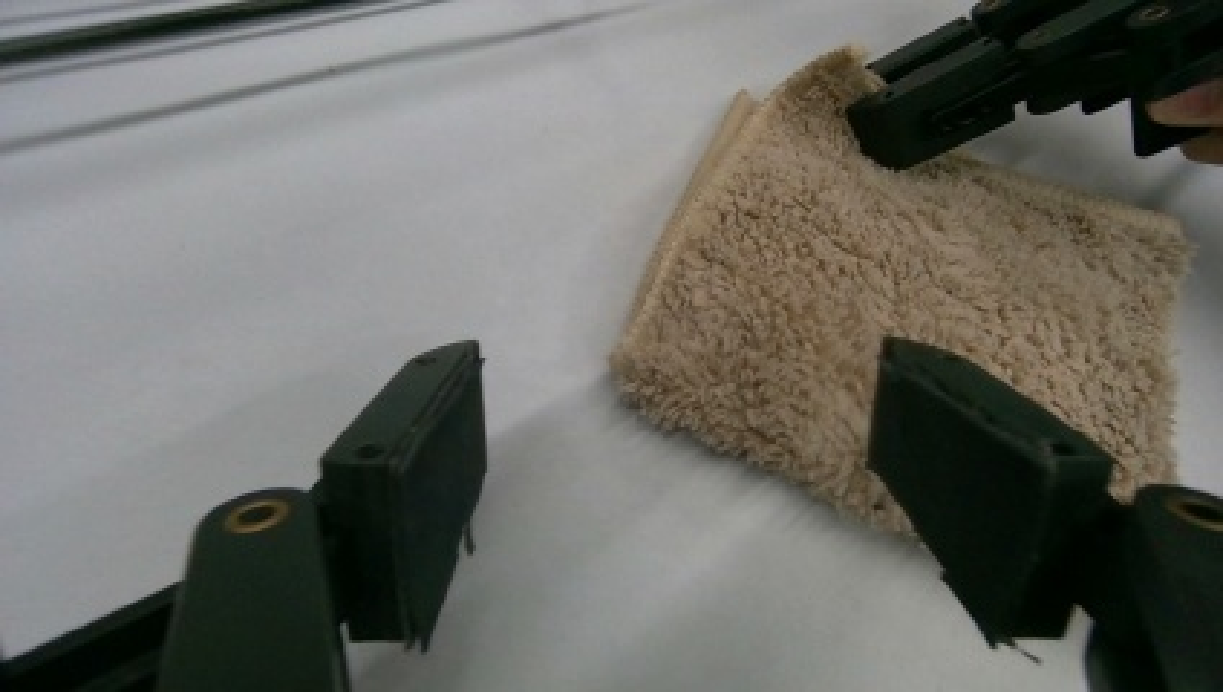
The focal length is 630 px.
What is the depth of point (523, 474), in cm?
12.5
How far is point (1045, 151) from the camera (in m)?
0.233
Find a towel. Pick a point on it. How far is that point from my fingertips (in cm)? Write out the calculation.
Where the fingertips would meet: at (665, 388), depth ≈ 11.4 cm
Towel: at (924, 304), depth ≈ 15.8 cm
Forward = object depth - fingertip depth = 15.8 - 11.4 = 4.4 cm
Right of the fingertips ≈ 6.9 cm
Down from the fingertips ≈ -1.8 cm
Distance = √(forward² + right² + down²) = √(4.4² + 6.9² + (-1.8)²) = 8.4 cm
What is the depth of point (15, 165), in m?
0.130
